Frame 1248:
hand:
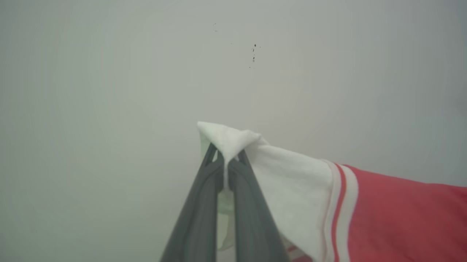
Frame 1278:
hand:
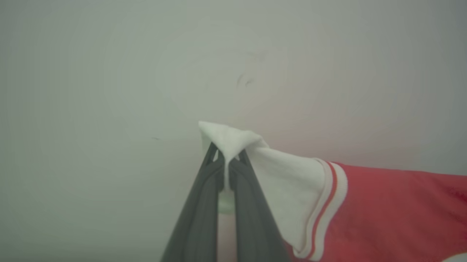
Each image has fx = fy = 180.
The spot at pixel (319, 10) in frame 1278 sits 209mm from the camera.
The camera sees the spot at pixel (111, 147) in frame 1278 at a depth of 266mm.
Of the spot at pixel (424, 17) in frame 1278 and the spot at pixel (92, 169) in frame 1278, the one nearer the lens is the spot at pixel (424, 17) in frame 1278.
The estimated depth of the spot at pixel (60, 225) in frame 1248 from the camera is 391mm.
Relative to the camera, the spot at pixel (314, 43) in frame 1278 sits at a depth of 220mm.
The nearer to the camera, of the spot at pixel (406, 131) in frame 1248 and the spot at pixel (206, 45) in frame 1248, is the spot at pixel (206, 45) in frame 1248.
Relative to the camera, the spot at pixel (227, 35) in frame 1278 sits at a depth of 214mm.
